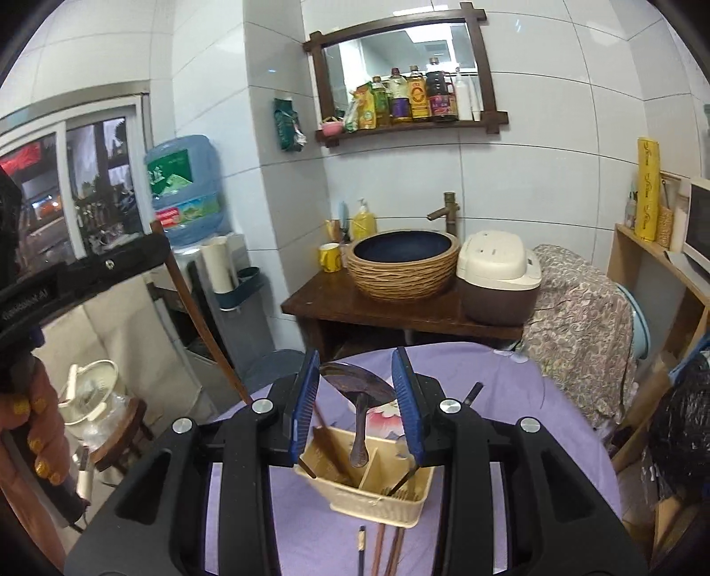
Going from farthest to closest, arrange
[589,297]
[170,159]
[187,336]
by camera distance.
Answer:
1. [187,336]
2. [170,159]
3. [589,297]

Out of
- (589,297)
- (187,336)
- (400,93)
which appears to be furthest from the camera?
(187,336)

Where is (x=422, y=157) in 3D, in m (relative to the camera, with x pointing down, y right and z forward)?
(-0.504, 0.259, 0.961)

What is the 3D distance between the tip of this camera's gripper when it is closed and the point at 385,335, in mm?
1017

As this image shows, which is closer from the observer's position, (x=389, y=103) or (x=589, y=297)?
(x=589, y=297)

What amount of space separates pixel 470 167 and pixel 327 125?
57.8cm

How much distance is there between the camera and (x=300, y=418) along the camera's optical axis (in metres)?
0.080

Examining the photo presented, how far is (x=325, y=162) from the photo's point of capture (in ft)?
3.698

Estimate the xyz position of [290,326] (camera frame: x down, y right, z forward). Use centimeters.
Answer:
(16.4, -26.6, 107.8)

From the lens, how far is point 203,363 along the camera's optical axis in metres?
0.992

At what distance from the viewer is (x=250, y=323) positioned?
1.039 m

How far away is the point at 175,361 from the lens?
3.283 ft

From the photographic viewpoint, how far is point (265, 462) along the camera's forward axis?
6.3 cm

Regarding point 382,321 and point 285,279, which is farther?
point 285,279

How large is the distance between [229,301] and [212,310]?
0.290 feet

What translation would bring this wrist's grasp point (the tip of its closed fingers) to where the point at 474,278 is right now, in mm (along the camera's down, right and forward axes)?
(-54, 284, 483)

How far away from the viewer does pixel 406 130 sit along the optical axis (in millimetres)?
935

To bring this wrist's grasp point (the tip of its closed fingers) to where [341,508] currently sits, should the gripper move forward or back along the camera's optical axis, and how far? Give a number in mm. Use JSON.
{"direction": "forward", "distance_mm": 173}

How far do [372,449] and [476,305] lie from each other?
488mm

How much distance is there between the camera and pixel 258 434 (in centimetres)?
6.7

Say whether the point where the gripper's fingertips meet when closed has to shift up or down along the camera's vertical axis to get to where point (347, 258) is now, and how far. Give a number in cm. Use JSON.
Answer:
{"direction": "up", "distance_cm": 12.3}

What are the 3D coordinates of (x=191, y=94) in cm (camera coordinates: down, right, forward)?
(-78.7, -67.5, 75.5)

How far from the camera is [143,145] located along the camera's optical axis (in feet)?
2.481

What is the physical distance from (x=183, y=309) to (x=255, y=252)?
362mm

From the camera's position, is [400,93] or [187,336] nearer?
[400,93]

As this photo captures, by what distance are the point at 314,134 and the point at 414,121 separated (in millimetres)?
448

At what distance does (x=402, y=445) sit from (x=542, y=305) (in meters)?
0.622
